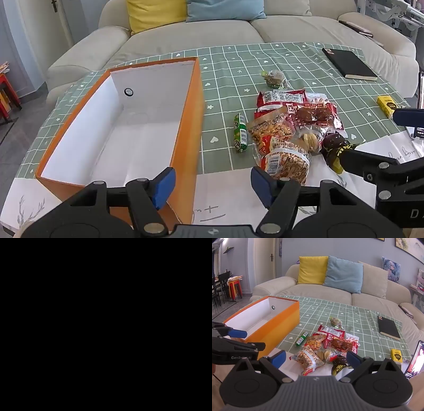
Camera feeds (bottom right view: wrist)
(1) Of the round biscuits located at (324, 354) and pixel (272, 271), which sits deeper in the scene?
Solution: pixel (272, 271)
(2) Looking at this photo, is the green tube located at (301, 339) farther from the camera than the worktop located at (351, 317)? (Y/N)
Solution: N.
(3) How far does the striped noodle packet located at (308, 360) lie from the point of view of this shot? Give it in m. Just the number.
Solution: 0.266
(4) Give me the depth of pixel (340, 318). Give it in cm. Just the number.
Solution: 55.1
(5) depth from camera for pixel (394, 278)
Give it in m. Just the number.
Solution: 0.964
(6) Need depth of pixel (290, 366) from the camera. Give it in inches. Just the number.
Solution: 11.8
